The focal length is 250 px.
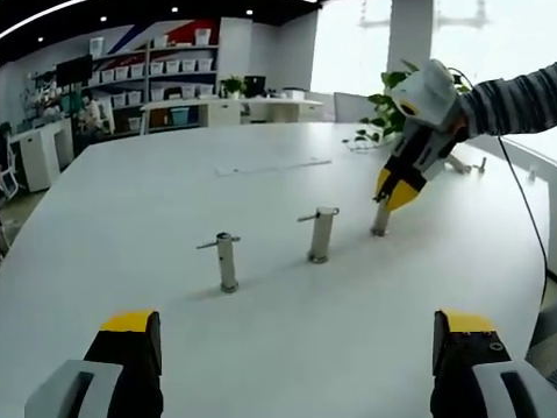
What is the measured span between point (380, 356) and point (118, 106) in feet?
18.407

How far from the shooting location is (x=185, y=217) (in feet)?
1.146

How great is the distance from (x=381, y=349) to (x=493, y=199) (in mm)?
636

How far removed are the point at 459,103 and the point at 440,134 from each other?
5.0 centimetres

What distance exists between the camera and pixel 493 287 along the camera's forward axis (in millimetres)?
221

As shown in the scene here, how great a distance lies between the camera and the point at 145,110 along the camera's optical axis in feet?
8.190

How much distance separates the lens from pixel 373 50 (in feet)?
9.173

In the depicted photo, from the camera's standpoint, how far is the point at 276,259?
0.919 ft

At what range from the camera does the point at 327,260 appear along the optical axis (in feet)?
0.906

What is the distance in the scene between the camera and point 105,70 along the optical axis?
371.3 cm

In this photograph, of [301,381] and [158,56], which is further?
[158,56]

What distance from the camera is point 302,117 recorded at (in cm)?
317.8

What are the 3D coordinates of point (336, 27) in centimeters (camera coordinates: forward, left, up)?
(333.2, -96.9, 315.5)

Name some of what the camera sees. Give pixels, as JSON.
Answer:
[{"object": "windows", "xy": [463, 22]}]

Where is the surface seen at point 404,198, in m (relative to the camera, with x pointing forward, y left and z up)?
(0.288, -0.162, 0.013)

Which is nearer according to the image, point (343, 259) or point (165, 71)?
point (343, 259)

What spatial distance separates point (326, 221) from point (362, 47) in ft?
12.614

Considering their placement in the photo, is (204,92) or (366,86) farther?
(204,92)
